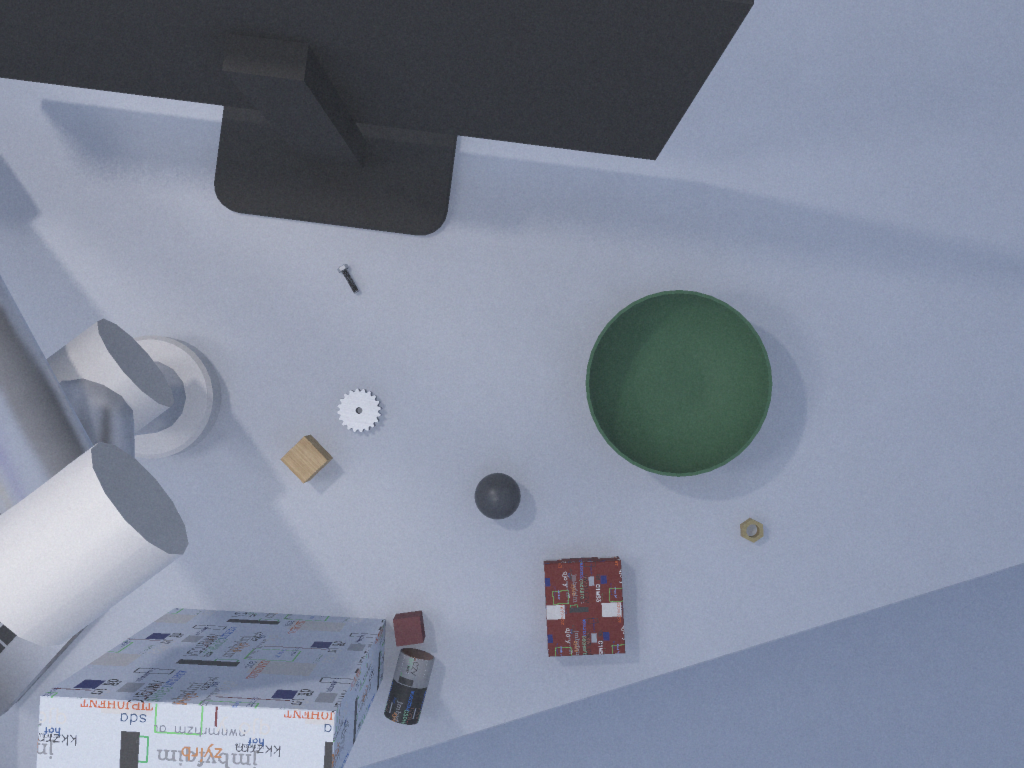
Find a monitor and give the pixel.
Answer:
[382, 78]

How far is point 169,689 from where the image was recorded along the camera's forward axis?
2.321 ft

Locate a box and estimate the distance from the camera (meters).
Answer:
(584, 606), 0.925 meters

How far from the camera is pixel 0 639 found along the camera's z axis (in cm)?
93.9

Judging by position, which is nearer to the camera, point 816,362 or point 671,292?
point 671,292

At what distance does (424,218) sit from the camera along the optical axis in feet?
3.095

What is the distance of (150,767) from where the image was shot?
2.227 feet

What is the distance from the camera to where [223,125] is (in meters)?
0.944

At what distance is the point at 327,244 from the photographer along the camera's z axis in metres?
0.953

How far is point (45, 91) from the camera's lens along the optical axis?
95.4 cm

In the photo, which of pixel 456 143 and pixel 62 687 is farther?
pixel 456 143

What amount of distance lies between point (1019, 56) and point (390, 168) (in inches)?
23.72

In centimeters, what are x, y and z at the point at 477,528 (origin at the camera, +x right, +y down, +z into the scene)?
(-3.3, 13.6, 95.2)

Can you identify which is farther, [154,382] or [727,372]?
[727,372]

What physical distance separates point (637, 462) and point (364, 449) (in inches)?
10.11

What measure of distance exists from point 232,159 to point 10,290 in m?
0.245

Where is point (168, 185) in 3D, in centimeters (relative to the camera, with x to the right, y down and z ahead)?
(-32.4, -18.7, 95.3)

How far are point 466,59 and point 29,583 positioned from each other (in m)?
0.421

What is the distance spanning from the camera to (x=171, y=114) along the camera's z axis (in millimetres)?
954
